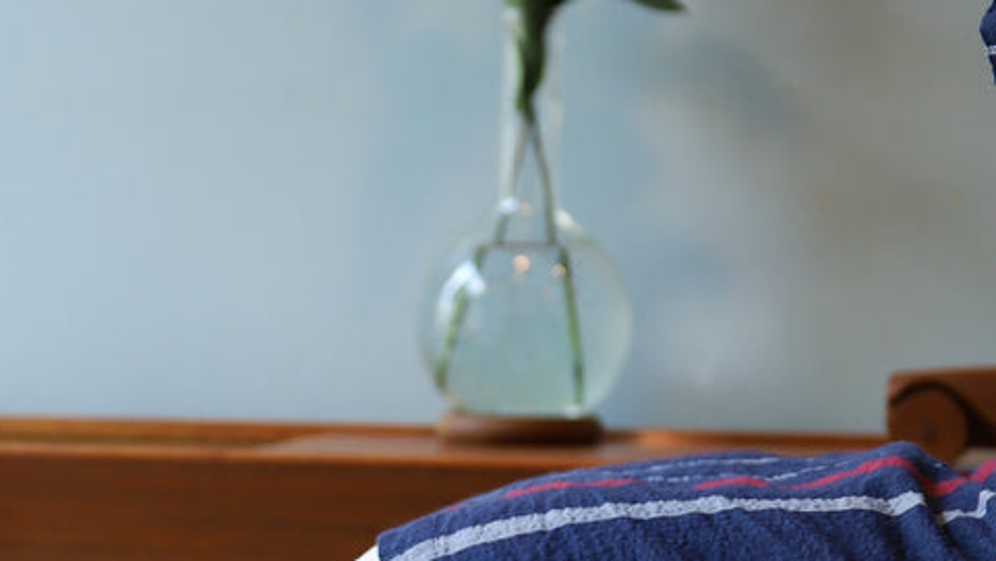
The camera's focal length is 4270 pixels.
> Straight-line distance, the clear glass vase at (526, 280) to the spot at (992, 158) in feet? Leave out the unit.
1.2
> Range to the clear glass vase at (526, 280) in feet? Leave out the unit.
9.2
> At what distance from the camera does the spot at (694, 162) appear in feet? Leave out the unit.
9.8
> Check whether the distance from the camera to the spot at (992, 158) exceeds 5.1 feet. True or false?
true
